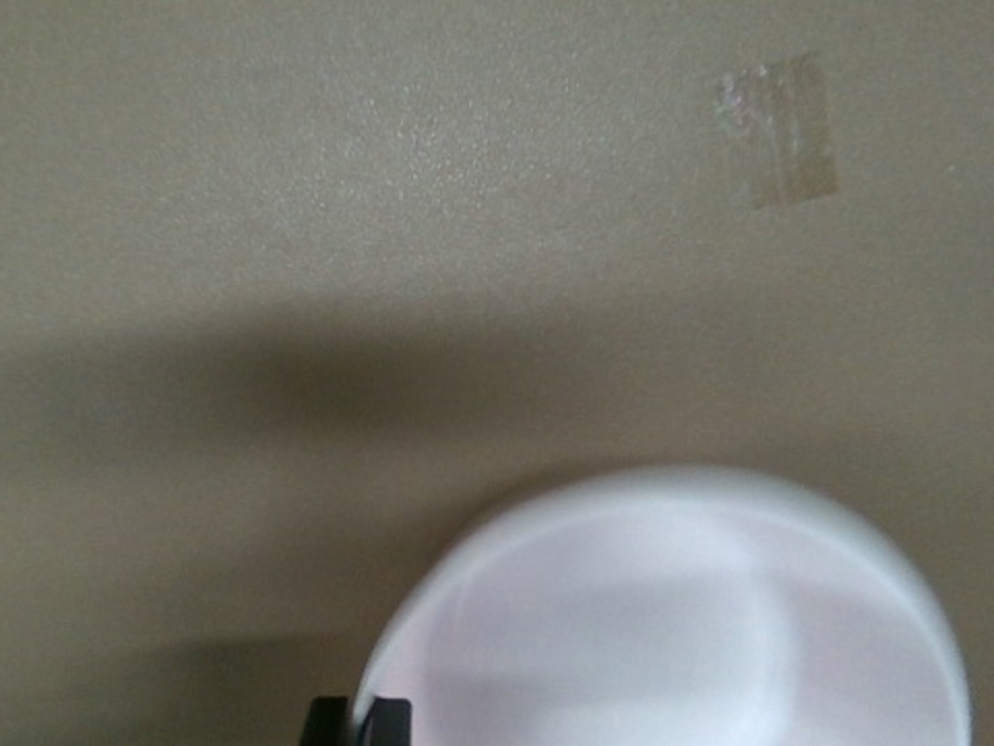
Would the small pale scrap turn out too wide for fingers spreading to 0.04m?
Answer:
no
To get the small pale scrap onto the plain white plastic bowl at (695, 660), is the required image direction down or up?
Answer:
down
